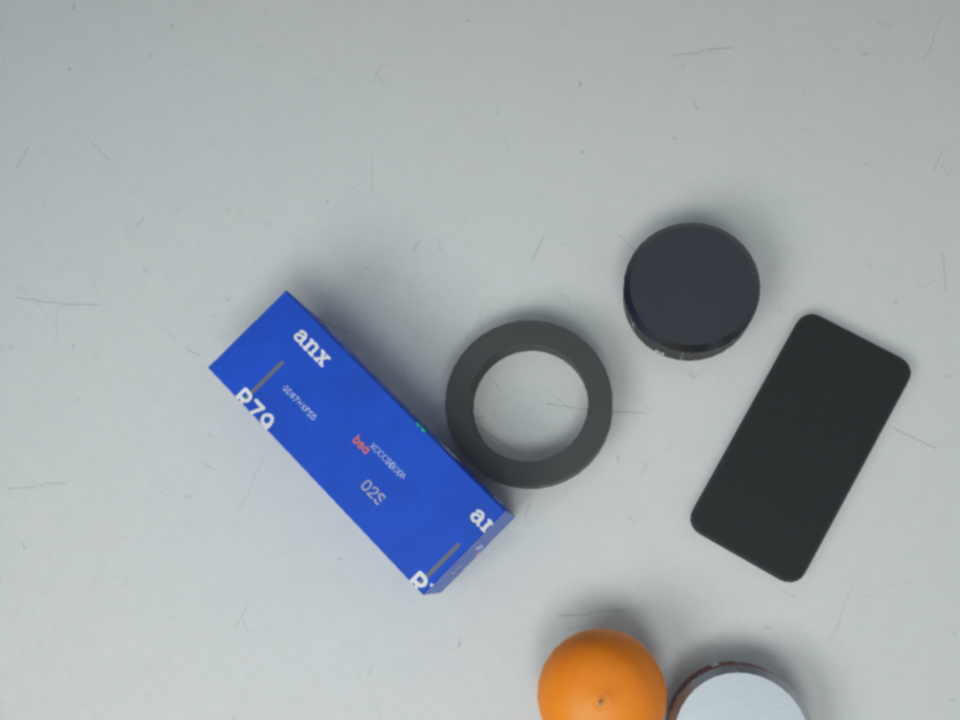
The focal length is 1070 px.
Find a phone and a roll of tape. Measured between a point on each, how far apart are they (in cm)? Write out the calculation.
Phone: pixel (800, 447), depth ≈ 67.1 cm
Roll of tape: pixel (504, 347), depth ≈ 69.0 cm
Offset across the image ≈ 19.5 cm
Depth offset = 69.0 - 67.1 = 1.9 cm
Distance = sqrt(offset across the image^2 + depth offset^2) = sqrt(19.5^2 + 1.9^2) = 19.6 cm
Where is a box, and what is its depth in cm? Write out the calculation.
Pixel: (361, 445)
Opposite edges: (319, 485), (401, 403)
Apparent size = sqrt((401 - 319)^2 + (485 - 403)^2) = 116 px
Physical size ≈ 6.9 cm
Depth = focal length * physical size / apparent size = 1070 * 6.9 / 116 = 63.6 cm
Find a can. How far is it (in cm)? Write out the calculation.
Pixel: (690, 291)
Opposite edges: (691, 222), (691, 360)
Apparent size = 360 - 222 = 138 px
Physical size ≈ 8.8 cm
Depth = focal length * physical size / apparent size = 1070 * 8.8 / 138 = 68.2 cm
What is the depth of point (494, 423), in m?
0.706
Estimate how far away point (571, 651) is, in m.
0.617
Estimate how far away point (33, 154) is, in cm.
78.5
